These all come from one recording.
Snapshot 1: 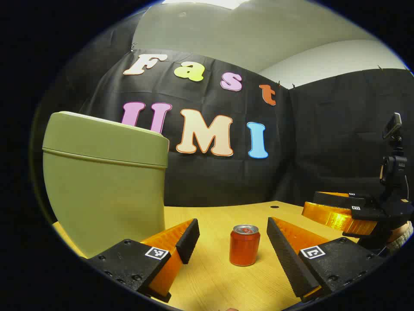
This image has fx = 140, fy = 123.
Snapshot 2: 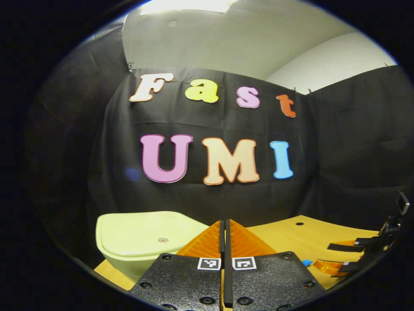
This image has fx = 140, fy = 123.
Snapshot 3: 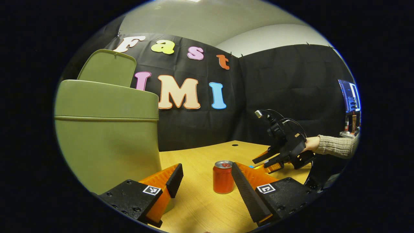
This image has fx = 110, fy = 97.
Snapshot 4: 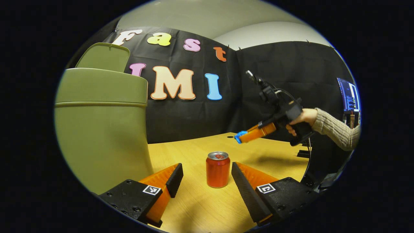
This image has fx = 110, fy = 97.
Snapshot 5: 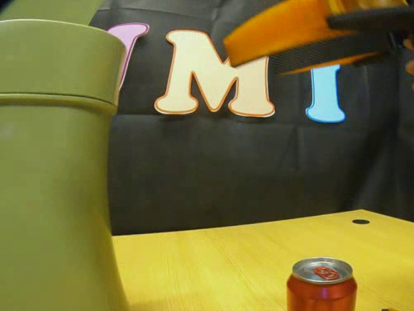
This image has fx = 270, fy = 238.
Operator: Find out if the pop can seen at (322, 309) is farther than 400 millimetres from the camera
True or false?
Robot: false
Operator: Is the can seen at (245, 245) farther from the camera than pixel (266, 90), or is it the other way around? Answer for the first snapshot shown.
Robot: pixel (266, 90)
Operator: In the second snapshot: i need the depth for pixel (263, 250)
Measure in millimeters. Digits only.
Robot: 71
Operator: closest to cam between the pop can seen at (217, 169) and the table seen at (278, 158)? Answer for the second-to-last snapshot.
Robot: pop can
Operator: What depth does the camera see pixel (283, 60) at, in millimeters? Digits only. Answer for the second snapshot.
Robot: 1365
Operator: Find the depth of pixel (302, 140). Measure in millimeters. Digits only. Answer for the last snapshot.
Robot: 778
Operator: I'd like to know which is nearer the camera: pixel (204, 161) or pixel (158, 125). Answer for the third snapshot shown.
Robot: pixel (204, 161)
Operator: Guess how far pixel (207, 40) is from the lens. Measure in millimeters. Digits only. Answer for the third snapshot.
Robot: 1684
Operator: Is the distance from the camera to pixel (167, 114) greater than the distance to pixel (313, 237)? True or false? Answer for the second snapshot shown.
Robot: true
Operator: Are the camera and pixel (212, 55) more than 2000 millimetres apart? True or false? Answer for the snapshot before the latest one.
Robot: false
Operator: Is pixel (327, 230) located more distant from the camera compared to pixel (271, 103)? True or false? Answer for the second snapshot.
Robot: false
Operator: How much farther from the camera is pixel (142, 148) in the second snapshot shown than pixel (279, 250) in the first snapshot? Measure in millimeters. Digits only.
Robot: 626
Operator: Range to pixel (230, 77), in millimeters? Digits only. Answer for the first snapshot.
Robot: 923
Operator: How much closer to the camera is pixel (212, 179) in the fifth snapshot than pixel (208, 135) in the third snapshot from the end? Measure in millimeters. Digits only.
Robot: 132
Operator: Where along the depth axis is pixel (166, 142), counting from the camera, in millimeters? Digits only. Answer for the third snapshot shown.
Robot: 664
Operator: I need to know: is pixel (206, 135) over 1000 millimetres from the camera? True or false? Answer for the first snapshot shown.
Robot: false
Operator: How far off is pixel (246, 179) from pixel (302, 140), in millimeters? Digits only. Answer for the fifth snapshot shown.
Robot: 228
